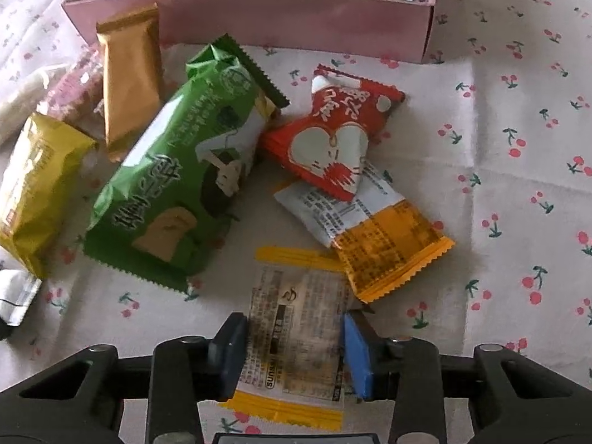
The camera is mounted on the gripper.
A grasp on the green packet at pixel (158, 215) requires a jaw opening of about 2 inches.
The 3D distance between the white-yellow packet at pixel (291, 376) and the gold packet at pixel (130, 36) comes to 8 inches.
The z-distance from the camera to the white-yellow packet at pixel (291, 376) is 6 inches.
